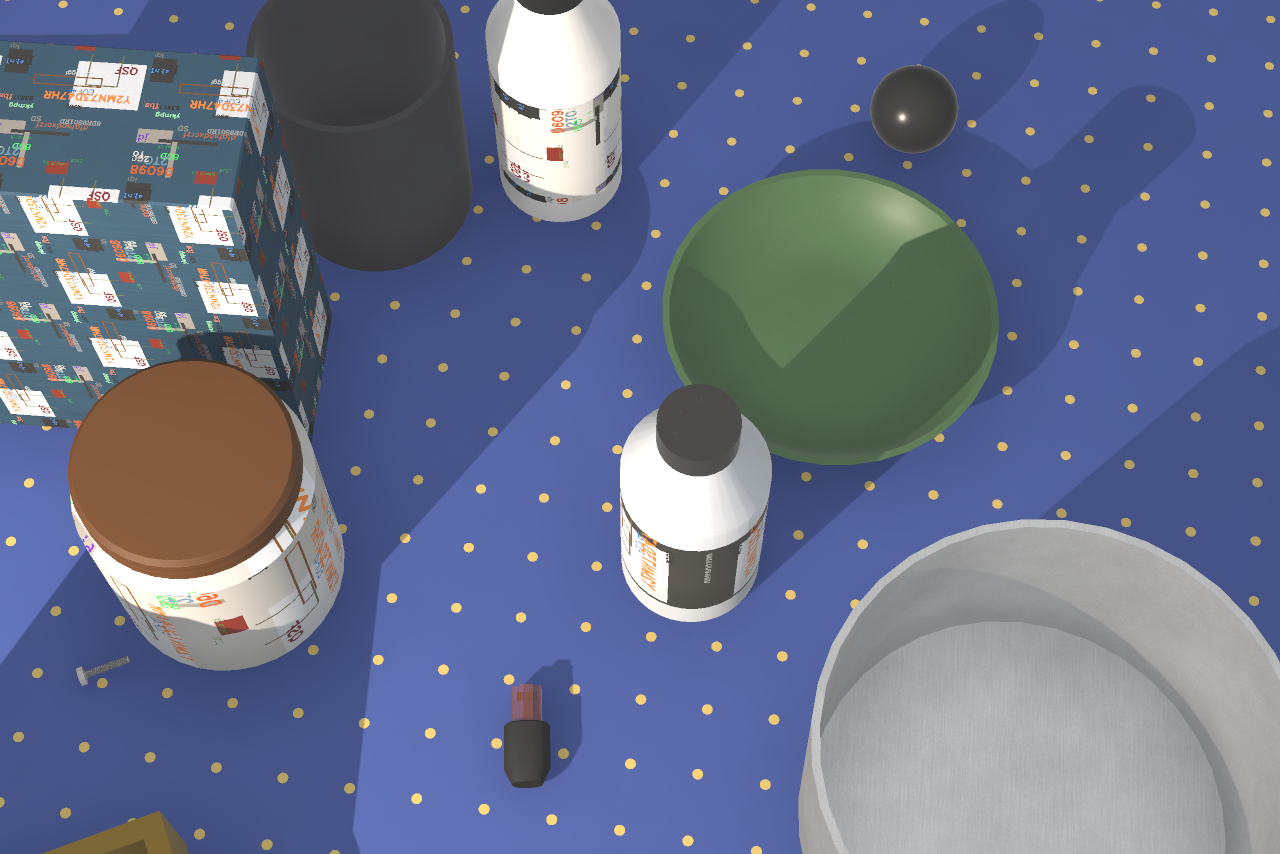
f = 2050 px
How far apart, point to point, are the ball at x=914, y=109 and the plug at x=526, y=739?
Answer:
~31.8 centimeters
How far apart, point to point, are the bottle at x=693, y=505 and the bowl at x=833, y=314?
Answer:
~17.4 centimeters
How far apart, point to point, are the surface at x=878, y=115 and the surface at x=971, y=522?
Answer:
~18.6 centimeters
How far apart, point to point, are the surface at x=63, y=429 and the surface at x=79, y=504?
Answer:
~14.2 centimeters
